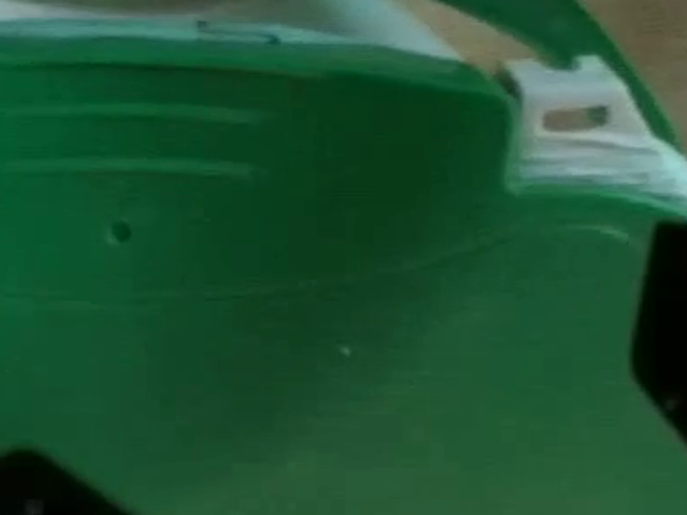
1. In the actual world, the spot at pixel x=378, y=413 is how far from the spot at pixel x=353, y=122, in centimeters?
About 4.8cm, straight-line.
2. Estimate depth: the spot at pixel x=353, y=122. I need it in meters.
Close to 0.201m.
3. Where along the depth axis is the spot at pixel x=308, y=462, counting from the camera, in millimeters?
It's about 219mm away.
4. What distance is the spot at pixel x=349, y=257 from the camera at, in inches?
8.2in.
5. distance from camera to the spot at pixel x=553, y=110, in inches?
8.4in from the camera.
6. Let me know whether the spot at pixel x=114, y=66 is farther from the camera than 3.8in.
yes
